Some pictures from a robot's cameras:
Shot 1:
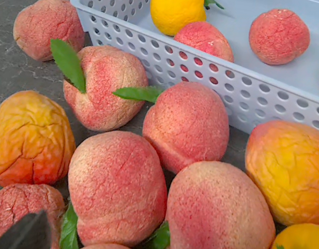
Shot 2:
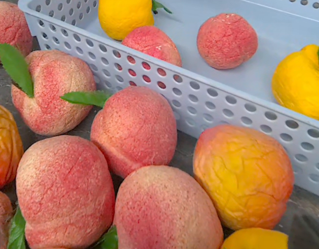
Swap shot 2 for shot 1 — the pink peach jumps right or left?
right

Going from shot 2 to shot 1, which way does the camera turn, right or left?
left

